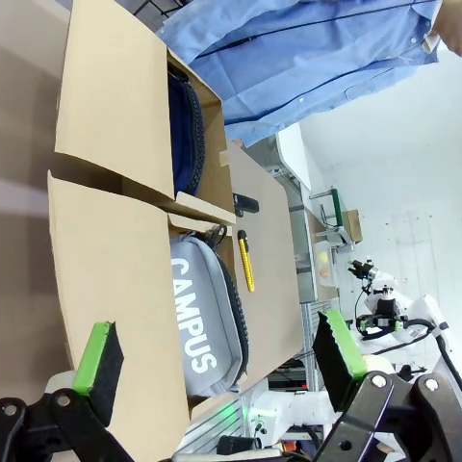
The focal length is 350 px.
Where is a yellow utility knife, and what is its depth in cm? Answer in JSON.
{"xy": [246, 260], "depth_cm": 80.5}
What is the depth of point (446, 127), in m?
2.428
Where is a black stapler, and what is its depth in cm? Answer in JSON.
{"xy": [246, 203], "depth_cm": 77.4}
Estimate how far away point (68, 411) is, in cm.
8.3
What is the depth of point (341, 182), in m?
3.339
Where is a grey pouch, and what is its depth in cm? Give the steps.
Location: (202, 333)
Opposite edges: (199, 239), (220, 392)
Apparent size = √((220 − 199)² + (392 − 239)²) = 154 px
Real size ≈ 18.5 cm
Distance from the camera = focal length × real size / apparent size = 350 × 18.5 / 154 = 42.0 cm
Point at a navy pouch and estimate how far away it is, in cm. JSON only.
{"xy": [188, 134], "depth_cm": 48.0}
